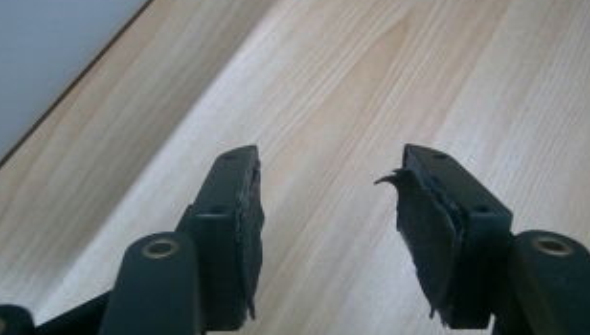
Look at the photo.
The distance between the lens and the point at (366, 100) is 18.3cm.
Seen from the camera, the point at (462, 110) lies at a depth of 18.6cm.
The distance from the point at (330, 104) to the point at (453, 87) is 5.8cm.
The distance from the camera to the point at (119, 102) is 17.0cm.
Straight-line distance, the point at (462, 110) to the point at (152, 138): 13.4cm.
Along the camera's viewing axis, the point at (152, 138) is 16.7cm out.
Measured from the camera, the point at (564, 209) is 17.6cm away.
